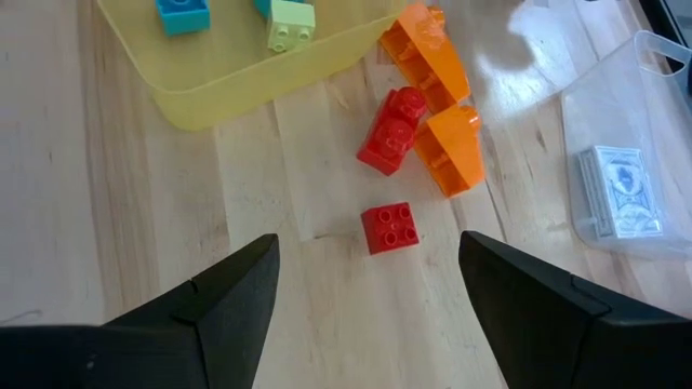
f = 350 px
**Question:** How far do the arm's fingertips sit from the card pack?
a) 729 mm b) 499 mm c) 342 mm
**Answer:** c)

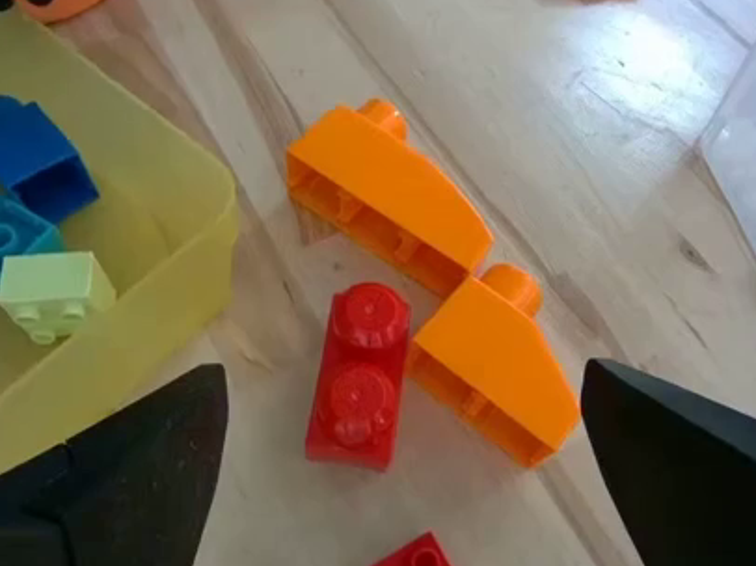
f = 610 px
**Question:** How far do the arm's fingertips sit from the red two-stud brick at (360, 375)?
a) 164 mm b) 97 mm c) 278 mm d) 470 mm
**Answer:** b)

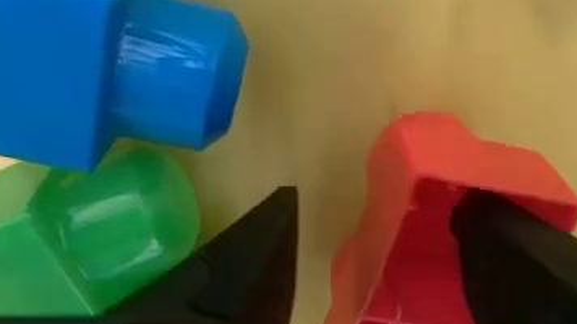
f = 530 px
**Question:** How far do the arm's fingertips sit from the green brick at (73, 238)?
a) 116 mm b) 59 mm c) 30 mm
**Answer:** b)

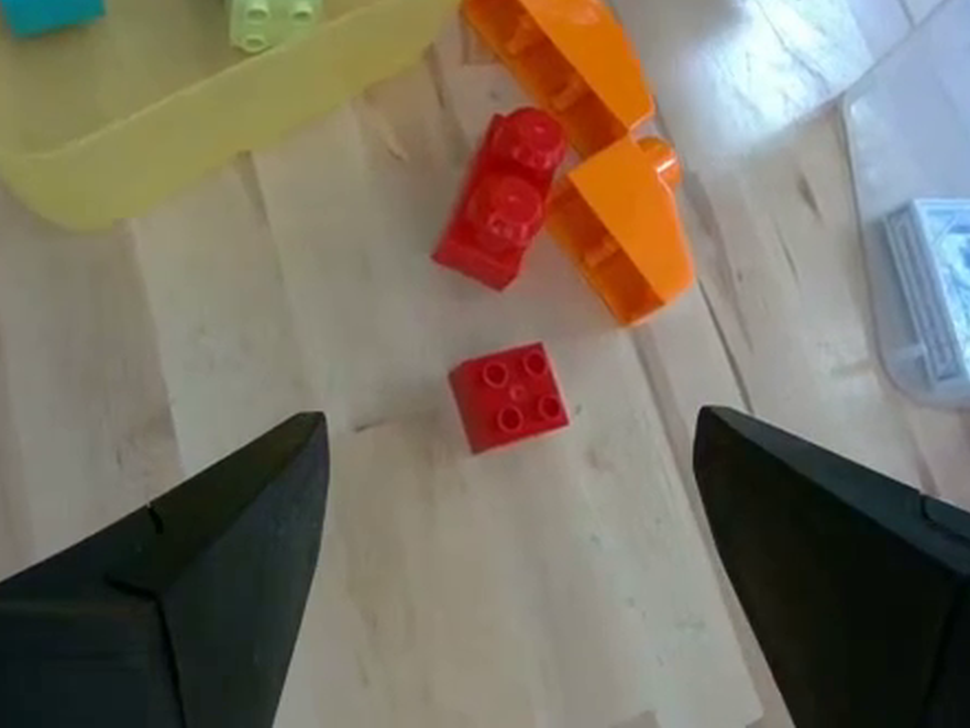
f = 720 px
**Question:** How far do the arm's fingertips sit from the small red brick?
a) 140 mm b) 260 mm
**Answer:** a)

